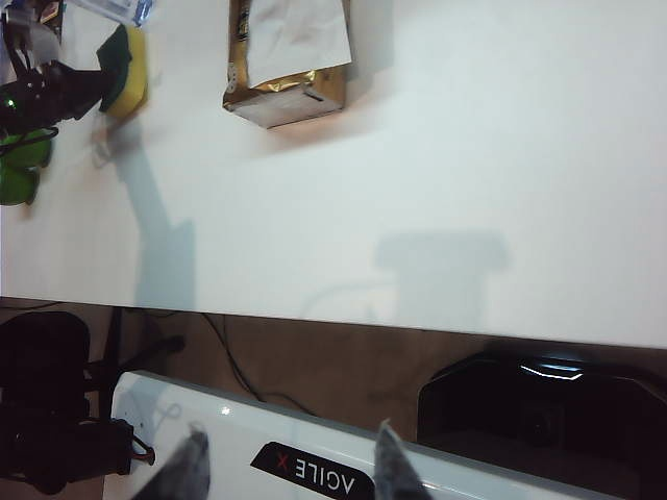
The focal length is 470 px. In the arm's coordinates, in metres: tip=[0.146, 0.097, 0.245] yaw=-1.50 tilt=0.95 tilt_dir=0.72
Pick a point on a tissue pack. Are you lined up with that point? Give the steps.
Tissue pack: at (309, 94)
Spot straight below the gripper: (587, 367)
Error right in the image: about -0.175 m
Error up in the image: about 0.197 m
Image right, in the arm's axes = (cos(yaw), sin(yaw)) = (cos(-1.50), sin(-1.50)) = (0.071, -0.997)
Image up, in the arm's axes = (-sin(yaw), cos(yaw)) = (0.997, 0.071)
Move = error right * image right + error up * image up = -0.175 * (0.071, -0.997) + 0.197 * (0.997, 0.071) = (0.184, 0.188) m
New position = tip + move = (0.146, 0.097) + (0.184, 0.188) = (0.330, 0.285) m
Distance to move = sqrt(0.184^2 + 0.188^2) = 0.263 m
Lined up (within 0.02 m)? 0.263 >= 0.02, so no
